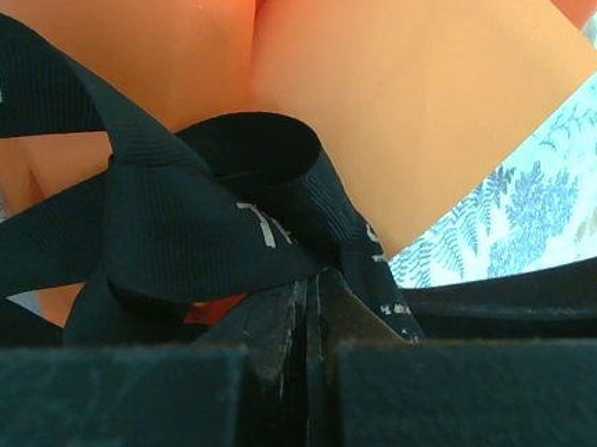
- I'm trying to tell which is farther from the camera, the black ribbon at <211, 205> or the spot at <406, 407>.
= black ribbon at <211, 205>
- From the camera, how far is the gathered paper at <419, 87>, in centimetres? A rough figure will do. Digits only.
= 13
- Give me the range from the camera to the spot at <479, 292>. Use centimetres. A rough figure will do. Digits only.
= 16
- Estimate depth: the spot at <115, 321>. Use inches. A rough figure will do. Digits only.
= 4
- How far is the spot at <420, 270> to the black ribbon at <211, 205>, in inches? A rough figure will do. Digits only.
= 10
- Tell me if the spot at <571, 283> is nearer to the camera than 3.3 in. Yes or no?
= No
